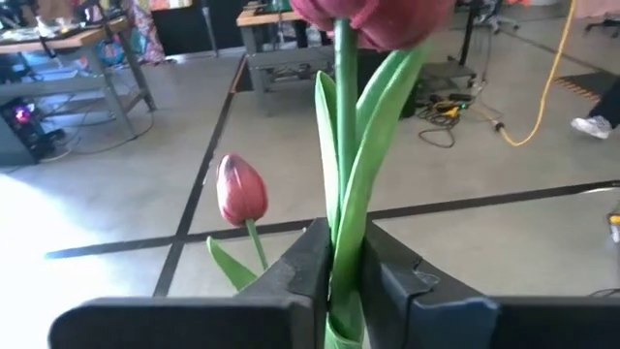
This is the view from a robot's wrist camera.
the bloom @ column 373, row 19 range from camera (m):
0.08
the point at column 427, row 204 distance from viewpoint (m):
1.79
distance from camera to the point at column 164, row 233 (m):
1.79
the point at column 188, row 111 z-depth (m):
3.09
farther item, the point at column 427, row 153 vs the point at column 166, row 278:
point at column 427, row 153
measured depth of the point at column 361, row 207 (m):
0.09
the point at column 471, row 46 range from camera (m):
3.54
